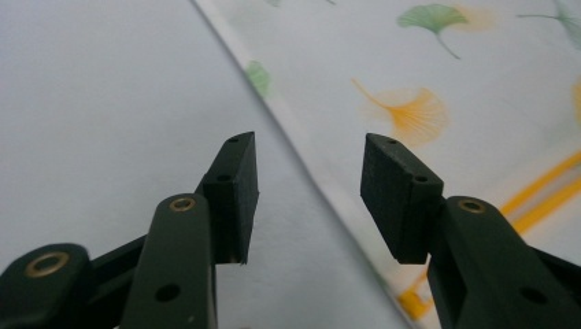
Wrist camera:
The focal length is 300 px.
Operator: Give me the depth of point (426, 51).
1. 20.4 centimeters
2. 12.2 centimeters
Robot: 1
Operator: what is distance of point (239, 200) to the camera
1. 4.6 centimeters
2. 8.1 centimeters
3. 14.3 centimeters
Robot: 2
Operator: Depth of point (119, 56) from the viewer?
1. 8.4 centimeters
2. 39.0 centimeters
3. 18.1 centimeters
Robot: 3
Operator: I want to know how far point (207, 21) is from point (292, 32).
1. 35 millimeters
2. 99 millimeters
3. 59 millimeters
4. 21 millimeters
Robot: 3
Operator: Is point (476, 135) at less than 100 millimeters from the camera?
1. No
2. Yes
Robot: 1
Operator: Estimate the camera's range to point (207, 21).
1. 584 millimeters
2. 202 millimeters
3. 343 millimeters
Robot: 2
